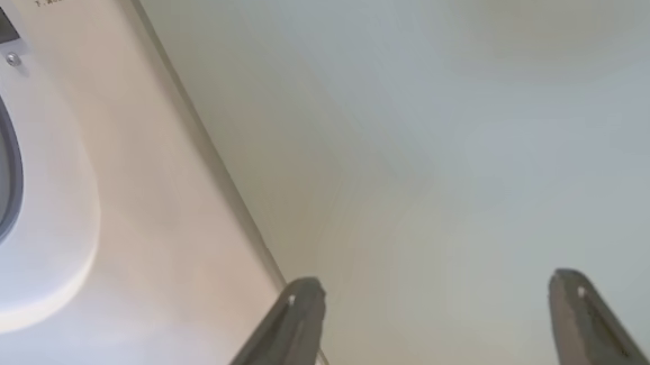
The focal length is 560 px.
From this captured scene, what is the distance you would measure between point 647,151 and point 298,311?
1.083 feet

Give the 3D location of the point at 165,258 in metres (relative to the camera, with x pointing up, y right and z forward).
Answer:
(-0.063, -0.125, 0.475)

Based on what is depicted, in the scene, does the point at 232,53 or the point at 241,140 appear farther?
the point at 241,140

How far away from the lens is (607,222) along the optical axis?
0.375 m

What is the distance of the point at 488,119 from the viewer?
347mm

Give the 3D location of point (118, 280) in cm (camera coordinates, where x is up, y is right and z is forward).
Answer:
(-8.4, -17.0, 50.1)

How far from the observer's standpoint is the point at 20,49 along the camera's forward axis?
40.3cm

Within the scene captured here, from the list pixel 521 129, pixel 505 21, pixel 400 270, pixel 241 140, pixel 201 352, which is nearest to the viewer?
pixel 505 21

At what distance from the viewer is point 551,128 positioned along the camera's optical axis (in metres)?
0.342

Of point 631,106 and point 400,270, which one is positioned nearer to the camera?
point 631,106

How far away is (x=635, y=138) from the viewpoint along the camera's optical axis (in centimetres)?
33.4

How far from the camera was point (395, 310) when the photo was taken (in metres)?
0.466

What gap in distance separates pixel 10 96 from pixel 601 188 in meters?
0.419

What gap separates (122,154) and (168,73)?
0.249 ft

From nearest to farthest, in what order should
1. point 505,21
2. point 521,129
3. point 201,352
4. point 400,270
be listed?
point 505,21
point 521,129
point 400,270
point 201,352

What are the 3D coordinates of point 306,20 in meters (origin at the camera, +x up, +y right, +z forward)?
(0.093, -0.009, 0.335)

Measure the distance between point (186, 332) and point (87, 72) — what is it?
25.7 centimetres

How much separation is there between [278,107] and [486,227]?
171mm

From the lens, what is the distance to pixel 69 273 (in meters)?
0.523

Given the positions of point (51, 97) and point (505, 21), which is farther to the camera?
point (51, 97)

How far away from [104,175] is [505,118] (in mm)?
288

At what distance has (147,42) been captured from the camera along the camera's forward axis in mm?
366

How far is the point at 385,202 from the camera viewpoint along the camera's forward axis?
0.401m
